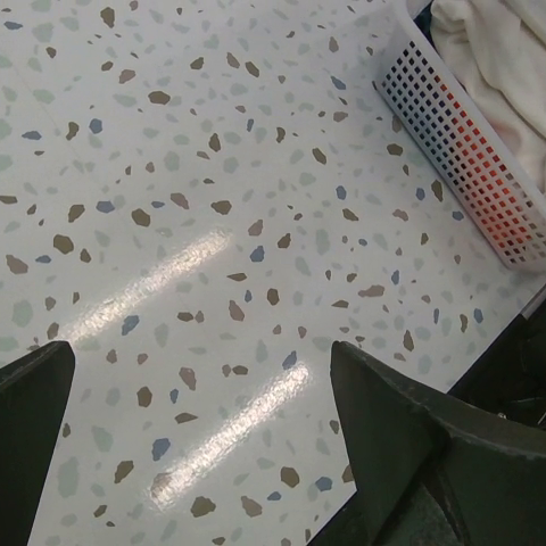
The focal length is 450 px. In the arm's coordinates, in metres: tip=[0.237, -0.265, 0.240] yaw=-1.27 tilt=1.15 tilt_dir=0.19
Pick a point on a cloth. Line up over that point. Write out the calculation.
Cloth: at (519, 73)
Spot straight below the gripper: (145, 385)
Offset right in the image: about 0.318 m
Offset up in the image: about 0.278 m
Image right, in the arm's axes = (cos(yaw), sin(yaw)) = (cos(-1.27), sin(-1.27)) = (0.296, -0.955)
Image up, in the arm's axes = (-sin(yaw), cos(yaw)) = (0.955, 0.296)
Move = offset right * image right + offset up * image up = 0.318 * (0.296, -0.955) + 0.278 * (0.955, 0.296) = (0.360, -0.221) m
New position = tip + move = (0.237, -0.265) + (0.360, -0.221) = (0.597, -0.486) m
Length of the move = sqrt(0.360^2 + (-0.221)^2) = 0.422 m
Lined up before the move (within 0.02 m)? 0.422 >= 0.02, so no
